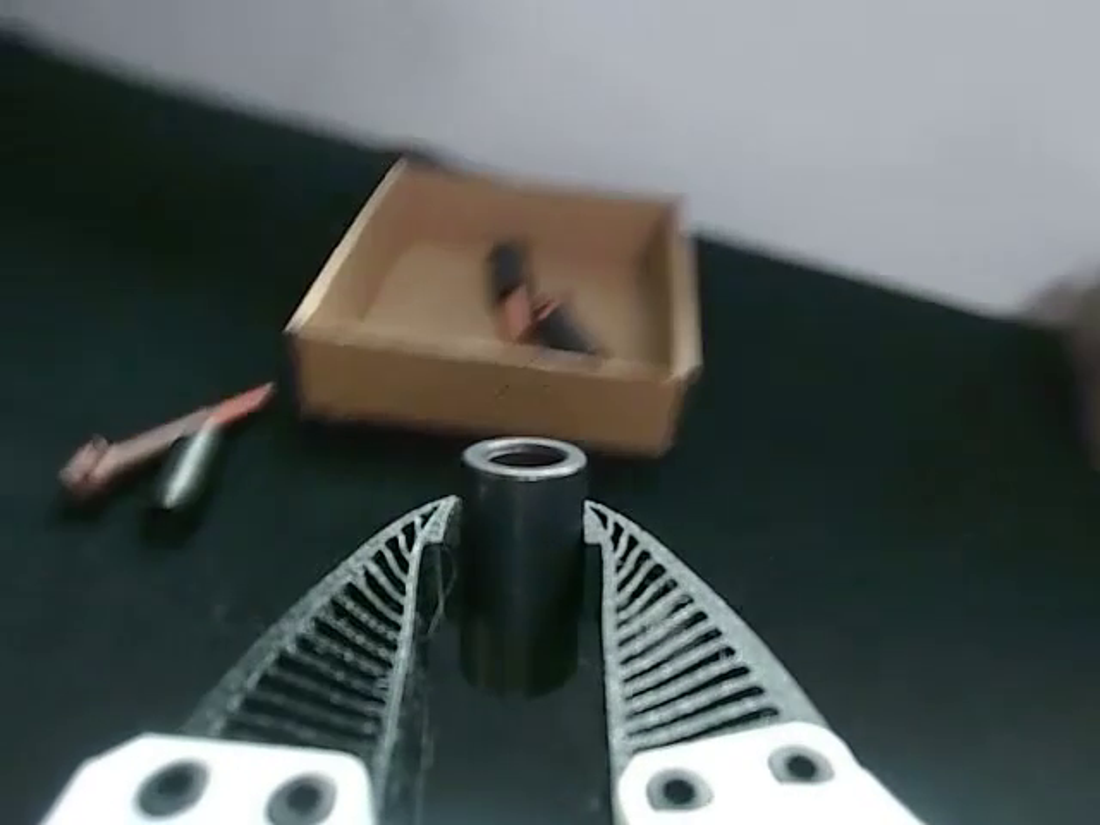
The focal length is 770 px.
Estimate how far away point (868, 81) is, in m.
0.400
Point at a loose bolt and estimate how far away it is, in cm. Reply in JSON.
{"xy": [188, 468], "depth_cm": 26.5}
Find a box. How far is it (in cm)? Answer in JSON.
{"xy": [499, 403], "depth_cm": 30.0}
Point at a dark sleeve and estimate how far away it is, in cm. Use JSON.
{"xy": [519, 568], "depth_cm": 12.1}
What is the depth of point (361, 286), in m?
0.362
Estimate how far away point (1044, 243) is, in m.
0.410
